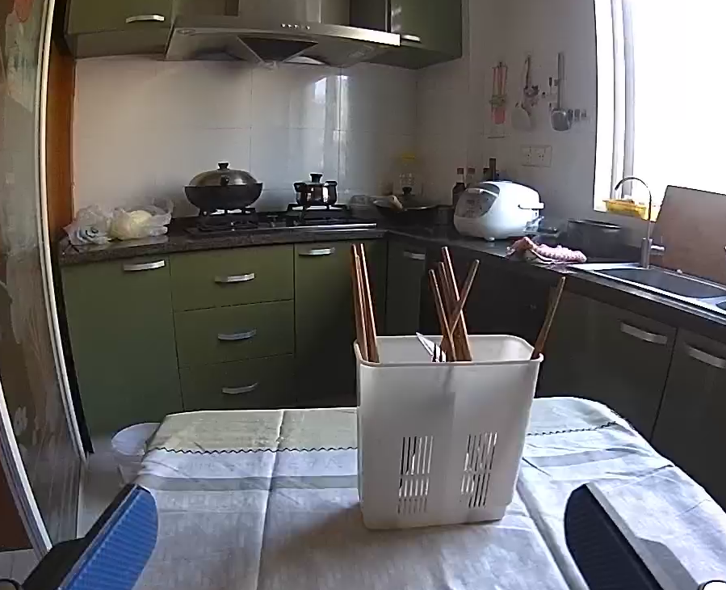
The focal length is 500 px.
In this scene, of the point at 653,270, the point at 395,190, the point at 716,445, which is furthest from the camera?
the point at 395,190

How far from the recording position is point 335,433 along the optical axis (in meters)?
0.568

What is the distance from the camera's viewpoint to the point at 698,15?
1282 mm

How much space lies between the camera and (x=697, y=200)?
1330 millimetres

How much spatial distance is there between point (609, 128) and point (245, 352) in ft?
5.506

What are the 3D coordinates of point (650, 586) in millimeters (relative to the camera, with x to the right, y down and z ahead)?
(52, 50, 66)

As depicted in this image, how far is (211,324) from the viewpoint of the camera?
1.809 m

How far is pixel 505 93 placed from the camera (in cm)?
208.3

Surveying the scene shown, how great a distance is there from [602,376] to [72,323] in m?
1.700

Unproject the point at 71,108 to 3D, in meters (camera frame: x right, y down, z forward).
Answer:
(-1.277, -0.865, 1.827)

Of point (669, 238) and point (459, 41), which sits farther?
point (459, 41)

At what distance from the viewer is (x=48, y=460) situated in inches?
42.05

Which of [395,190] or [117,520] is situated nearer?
[117,520]

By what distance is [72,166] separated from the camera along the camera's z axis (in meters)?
1.911

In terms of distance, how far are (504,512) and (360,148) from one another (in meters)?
2.314

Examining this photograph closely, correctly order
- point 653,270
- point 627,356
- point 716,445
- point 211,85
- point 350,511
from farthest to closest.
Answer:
1. point 211,85
2. point 653,270
3. point 627,356
4. point 716,445
5. point 350,511

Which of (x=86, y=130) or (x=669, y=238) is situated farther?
(x=86, y=130)

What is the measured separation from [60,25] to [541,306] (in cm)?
199.9

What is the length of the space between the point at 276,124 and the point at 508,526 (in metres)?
2.229

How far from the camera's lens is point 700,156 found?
1.399 meters

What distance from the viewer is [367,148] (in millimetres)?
2522

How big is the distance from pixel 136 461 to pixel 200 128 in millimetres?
1496

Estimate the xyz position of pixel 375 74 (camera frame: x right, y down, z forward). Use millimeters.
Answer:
(69, -1173, 2461)
